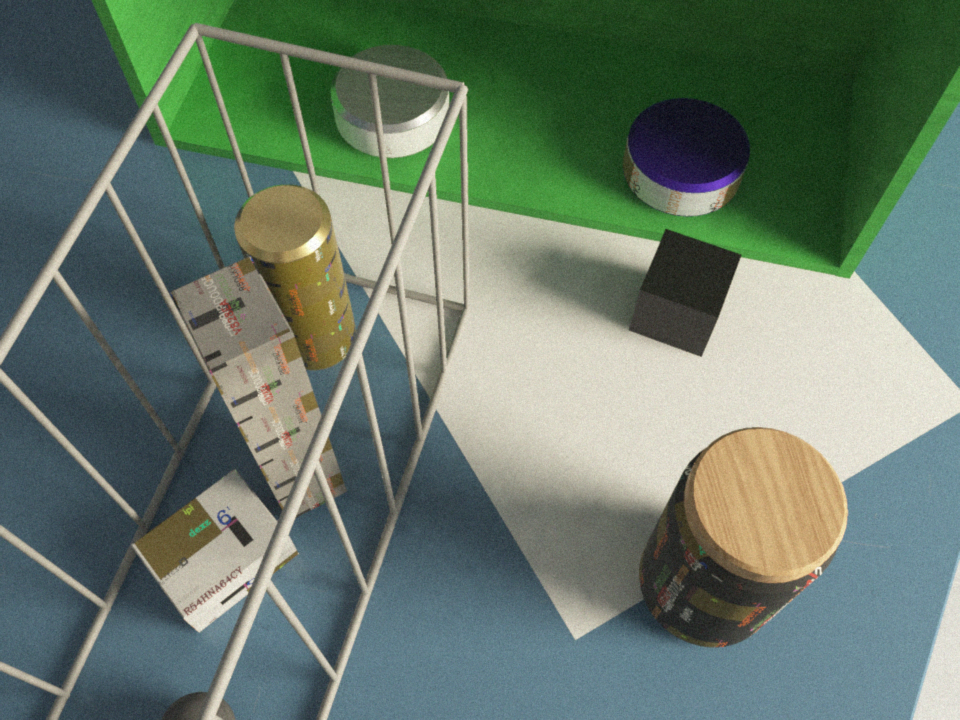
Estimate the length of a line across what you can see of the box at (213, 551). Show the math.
Actual size: about 7.0 cm
Edges: (163, 589), (268, 511)
Size in pixels = sqrt((268 - 163)^2 + (589 - 511)^2) = 131 px
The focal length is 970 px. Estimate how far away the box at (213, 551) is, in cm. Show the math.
Distance from the camera = focal length * actual size / size in pixels = 970 * 7.0 / 131 = 51.8 cm
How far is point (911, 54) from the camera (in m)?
0.60
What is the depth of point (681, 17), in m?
0.73
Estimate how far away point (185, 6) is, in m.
0.71
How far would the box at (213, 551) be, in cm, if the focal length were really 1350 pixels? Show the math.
Distance from the camera = focal length * actual size / size in pixels = 1350 * 7.0 / 131 = 72.1 cm
